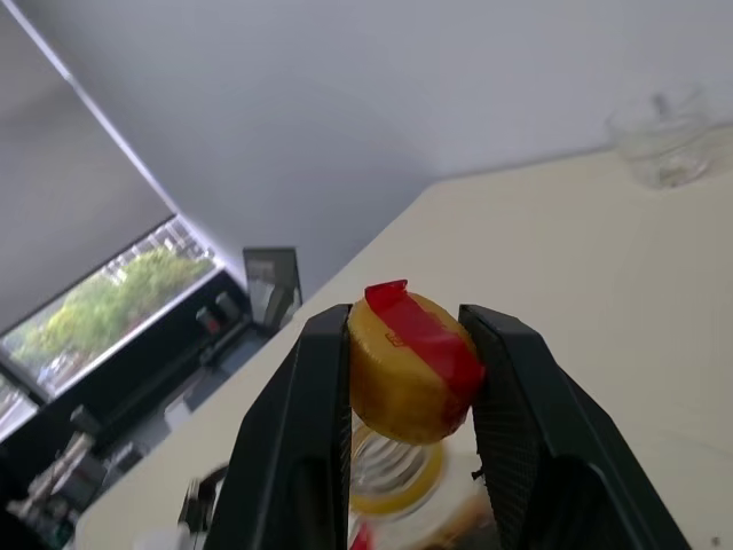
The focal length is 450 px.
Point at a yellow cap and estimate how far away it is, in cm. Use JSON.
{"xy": [408, 366], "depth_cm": 7.7}
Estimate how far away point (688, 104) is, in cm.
43.2
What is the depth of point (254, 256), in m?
1.013
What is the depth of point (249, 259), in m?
1.042
